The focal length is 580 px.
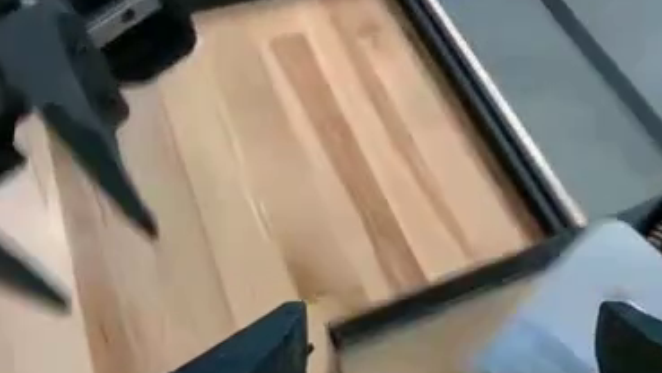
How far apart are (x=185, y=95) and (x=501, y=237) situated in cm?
29.0

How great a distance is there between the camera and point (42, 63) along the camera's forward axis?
19.7 cm

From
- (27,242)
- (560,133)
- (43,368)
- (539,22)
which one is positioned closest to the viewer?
(43,368)

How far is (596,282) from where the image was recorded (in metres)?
0.135

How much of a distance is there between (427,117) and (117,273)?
10.82 inches

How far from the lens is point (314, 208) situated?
0.457 m

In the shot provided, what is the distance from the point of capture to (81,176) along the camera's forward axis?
18.77 inches

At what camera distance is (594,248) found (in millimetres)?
139

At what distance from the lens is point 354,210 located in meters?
0.456

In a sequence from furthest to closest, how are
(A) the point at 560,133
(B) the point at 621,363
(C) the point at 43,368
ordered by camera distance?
(A) the point at 560,133, (C) the point at 43,368, (B) the point at 621,363

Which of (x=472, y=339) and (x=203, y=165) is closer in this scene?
(x=472, y=339)

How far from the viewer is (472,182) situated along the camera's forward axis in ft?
1.541

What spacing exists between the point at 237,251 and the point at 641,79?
153.7cm

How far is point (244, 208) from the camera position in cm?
45.8

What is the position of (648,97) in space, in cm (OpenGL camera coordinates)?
(89.1, 25.3, -154.8)

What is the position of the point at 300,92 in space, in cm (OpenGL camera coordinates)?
(-2.4, 8.1, -52.5)

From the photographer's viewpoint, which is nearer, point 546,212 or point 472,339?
point 472,339

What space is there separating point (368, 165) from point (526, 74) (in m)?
1.266

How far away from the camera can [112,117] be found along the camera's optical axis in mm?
233

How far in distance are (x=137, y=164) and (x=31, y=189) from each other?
3.01 inches

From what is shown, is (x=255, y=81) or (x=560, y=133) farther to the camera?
(x=560, y=133)

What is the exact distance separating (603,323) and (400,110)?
42.6cm

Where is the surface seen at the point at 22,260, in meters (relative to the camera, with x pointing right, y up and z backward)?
(-0.084, -0.021, -0.172)
